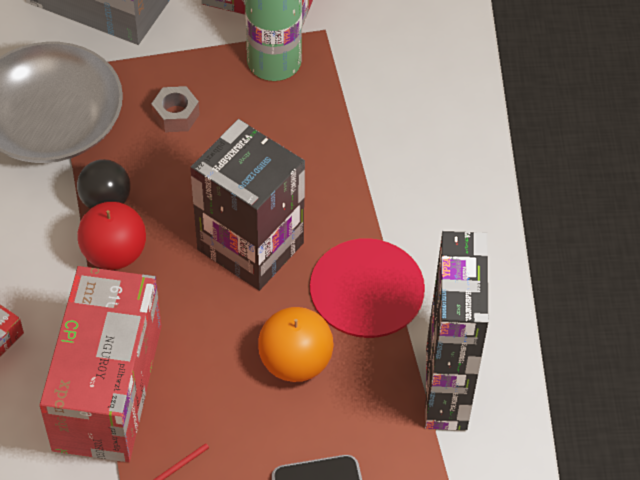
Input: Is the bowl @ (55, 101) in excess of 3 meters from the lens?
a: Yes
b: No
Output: b
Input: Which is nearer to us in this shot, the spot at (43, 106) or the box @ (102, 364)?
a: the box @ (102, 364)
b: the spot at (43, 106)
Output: a
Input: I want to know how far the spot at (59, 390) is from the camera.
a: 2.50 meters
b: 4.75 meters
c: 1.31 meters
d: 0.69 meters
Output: c
